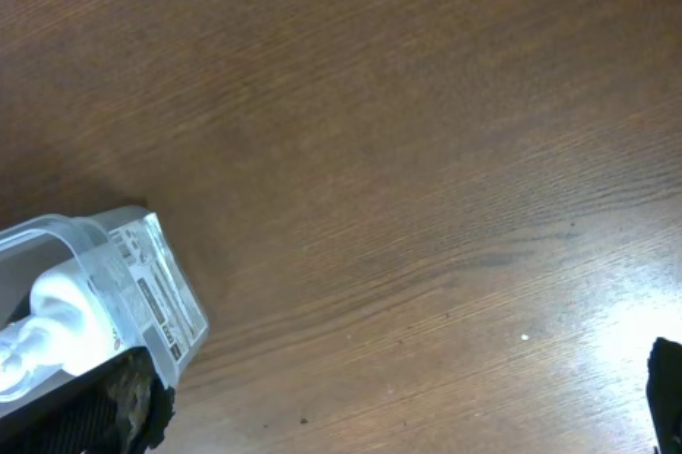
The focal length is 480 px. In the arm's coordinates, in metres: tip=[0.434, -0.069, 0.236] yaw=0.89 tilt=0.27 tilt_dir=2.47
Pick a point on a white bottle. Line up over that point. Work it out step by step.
White bottle: at (63, 339)
Going straight down, the gripper lands at: (386, 193)
Gap right in the picture ~ -0.166 m
Gap up in the picture ~ -0.061 m
Picture right, in the arm's axes = (cos(yaw), sin(yaw)) = (cos(0.89), sin(0.89)) = (0.629, 0.777)
Picture up, in the arm's axes = (-sin(yaw), cos(yaw)) = (-0.777, 0.629)
Move = gap right * picture right + gap up * picture up = -0.166 * (0.629, 0.777) + (-0.061) * (-0.777, 0.629) = (-0.057, -0.167) m
New position = tip + move = (0.434, -0.069) + (-0.057, -0.167) = (0.377, -0.236) m
Distance to move = sqrt((-0.057)**2 + (-0.167)**2) = 0.176 m
Lined up already (within 0.02 m)? 0.176 >= 0.02, so no
